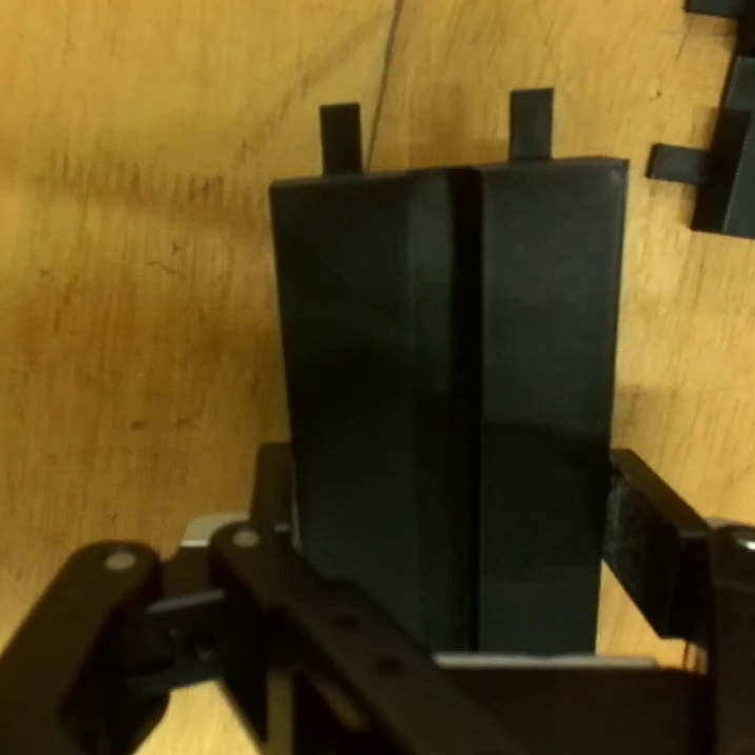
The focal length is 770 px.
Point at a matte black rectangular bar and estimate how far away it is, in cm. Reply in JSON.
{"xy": [552, 200], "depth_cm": 13.8}
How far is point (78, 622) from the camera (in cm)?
10.0
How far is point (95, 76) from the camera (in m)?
0.17
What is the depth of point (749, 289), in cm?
18.1
